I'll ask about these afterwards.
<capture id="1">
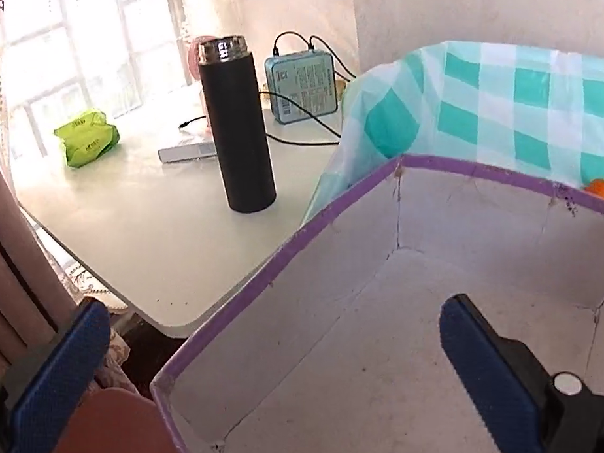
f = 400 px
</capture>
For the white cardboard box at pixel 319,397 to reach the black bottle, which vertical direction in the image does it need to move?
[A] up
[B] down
A
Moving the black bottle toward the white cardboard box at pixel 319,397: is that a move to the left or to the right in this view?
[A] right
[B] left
A
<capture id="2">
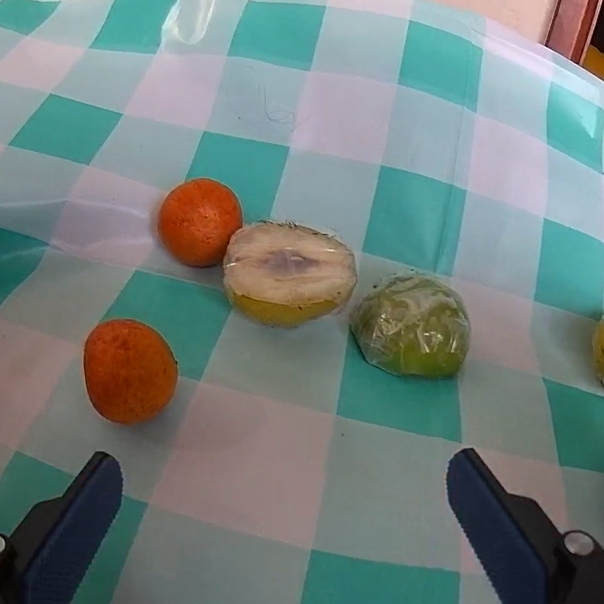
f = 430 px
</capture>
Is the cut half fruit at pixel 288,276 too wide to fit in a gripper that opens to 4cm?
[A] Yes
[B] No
A
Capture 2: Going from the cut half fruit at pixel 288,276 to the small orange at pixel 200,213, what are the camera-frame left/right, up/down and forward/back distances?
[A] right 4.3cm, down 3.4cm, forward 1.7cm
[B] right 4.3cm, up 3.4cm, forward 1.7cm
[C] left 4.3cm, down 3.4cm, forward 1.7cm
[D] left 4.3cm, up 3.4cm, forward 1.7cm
D
